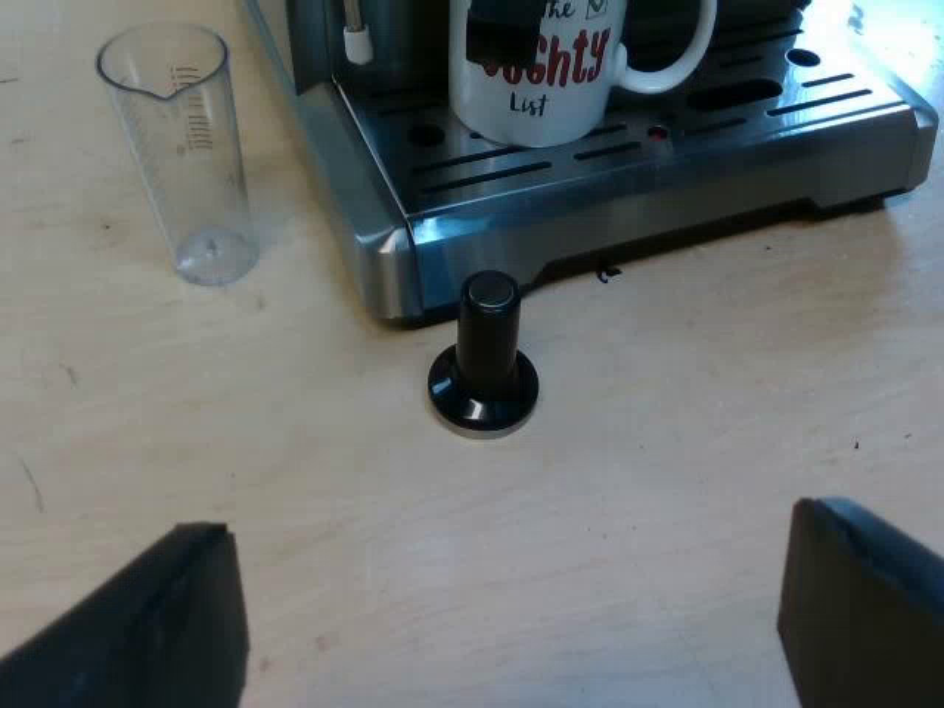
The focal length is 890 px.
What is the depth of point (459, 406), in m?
0.390
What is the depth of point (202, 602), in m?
0.104
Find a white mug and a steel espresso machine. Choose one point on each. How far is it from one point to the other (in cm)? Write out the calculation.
White mug: at (546, 103), depth ≈ 41.1 cm
Steel espresso machine: at (785, 118), depth ≈ 45.6 cm
Gap in the image plane ≈ 12.4 cm
Depth gap = 45.6 - 41.1 = 4.5 cm
Total distance = sqrt(gap in the image plane^2 + depth gap^2) = sqrt(12.4^2 + 4.5^2) = 13.2 cm
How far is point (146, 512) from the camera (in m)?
0.360
